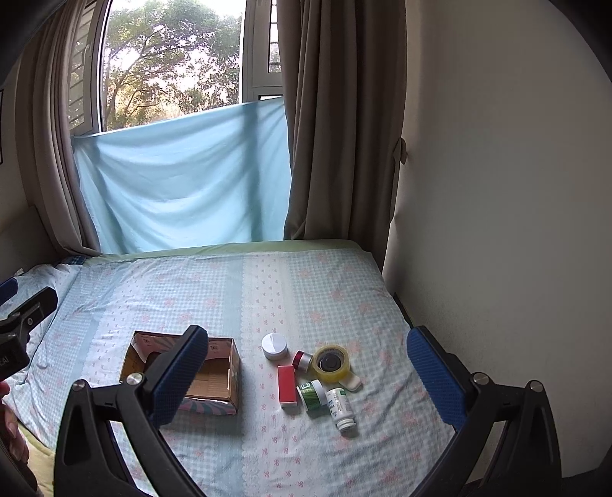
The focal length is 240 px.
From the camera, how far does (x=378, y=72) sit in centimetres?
66.4

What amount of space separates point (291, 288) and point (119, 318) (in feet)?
2.209

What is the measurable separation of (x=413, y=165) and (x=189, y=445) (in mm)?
1157

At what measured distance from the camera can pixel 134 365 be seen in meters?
0.467

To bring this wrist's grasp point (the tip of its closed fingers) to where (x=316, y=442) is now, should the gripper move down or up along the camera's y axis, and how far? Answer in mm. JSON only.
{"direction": "down", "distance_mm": 372}

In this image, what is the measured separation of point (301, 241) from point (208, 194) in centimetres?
52.6

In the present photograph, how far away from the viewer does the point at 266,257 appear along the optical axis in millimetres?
941

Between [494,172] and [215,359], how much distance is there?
2.986 ft

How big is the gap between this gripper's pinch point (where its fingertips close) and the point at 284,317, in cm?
60.4

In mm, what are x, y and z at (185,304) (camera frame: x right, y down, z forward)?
(-421, 154, 729)

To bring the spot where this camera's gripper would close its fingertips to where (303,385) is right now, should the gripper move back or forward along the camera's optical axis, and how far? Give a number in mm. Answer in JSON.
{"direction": "forward", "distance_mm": 365}

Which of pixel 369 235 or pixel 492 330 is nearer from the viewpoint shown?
pixel 492 330

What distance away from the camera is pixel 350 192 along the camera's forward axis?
97.1 cm

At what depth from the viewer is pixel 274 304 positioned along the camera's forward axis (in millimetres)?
754

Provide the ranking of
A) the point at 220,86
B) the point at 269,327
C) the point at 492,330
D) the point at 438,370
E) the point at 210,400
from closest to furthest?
the point at 438,370, the point at 210,400, the point at 492,330, the point at 269,327, the point at 220,86

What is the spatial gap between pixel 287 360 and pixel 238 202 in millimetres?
824

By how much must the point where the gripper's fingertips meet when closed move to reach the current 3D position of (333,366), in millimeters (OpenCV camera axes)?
(67, 230, 414)

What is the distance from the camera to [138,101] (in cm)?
73.6

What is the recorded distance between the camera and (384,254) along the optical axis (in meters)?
1.095

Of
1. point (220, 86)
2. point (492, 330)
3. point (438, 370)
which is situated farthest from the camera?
point (220, 86)

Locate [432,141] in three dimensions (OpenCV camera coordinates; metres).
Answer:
(0.442, -0.419, 0.658)

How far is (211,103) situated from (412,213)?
1.030 metres

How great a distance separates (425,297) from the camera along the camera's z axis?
0.804 meters

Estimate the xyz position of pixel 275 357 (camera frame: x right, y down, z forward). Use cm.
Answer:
(-8.3, 25.9, 58.7)

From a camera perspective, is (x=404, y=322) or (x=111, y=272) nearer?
(x=404, y=322)

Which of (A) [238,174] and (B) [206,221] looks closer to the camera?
(A) [238,174]

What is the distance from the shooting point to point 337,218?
3.449 feet
